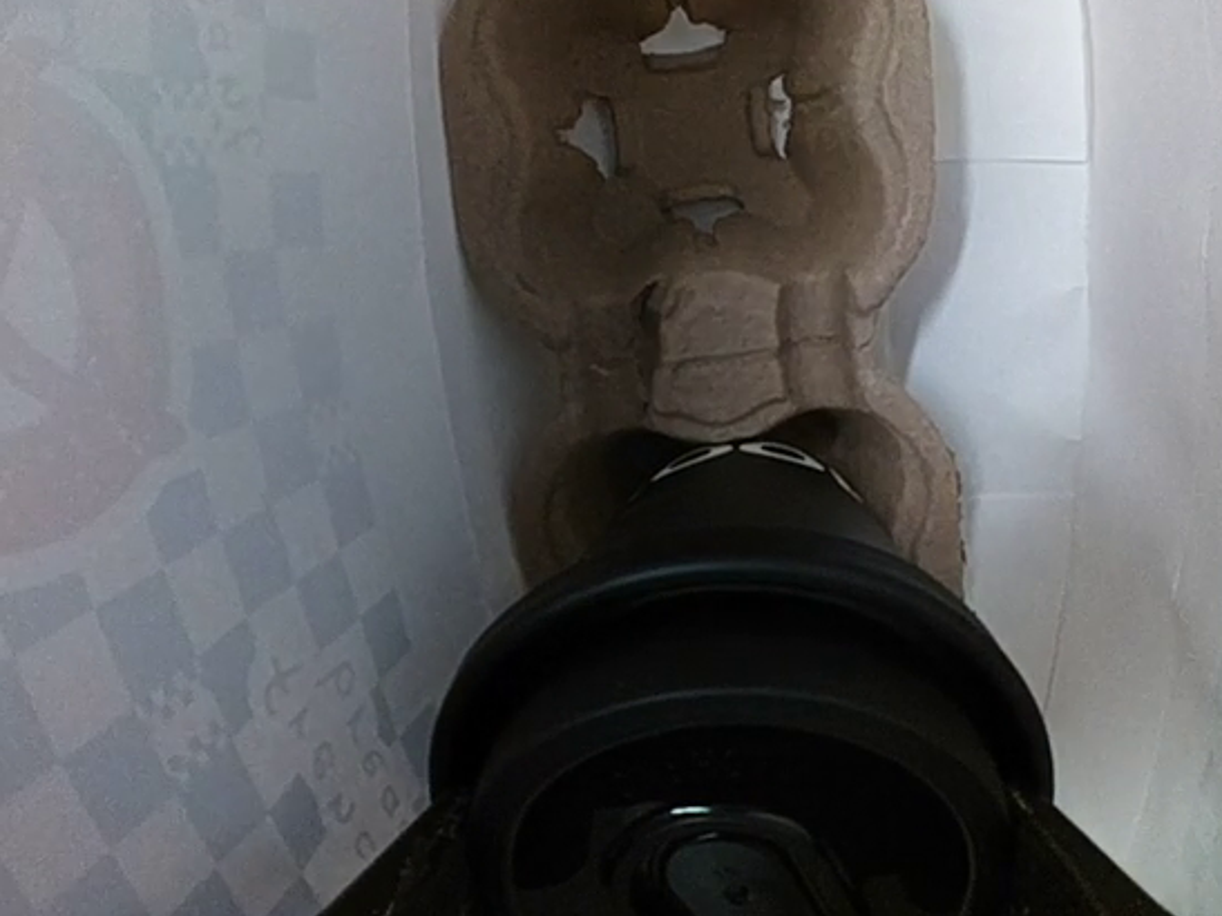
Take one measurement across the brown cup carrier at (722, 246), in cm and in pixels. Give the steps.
Physical size ≈ 9.9 cm
Opposite edges: (470, 263), (925, 234)
Apparent size = √((925 - 470)² + (263 - 234)²) = 456 px
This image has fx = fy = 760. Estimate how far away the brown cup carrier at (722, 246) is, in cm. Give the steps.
Distance = focal length · physical size / apparent size = 760 · 9.9 / 456 = 16.5 cm
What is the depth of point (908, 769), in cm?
7.3
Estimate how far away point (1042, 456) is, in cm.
21.4
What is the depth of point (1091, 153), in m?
0.191
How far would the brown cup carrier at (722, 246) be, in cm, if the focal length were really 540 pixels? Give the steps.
Distance = focal length · physical size / apparent size = 540 · 9.9 / 456 = 11.7 cm
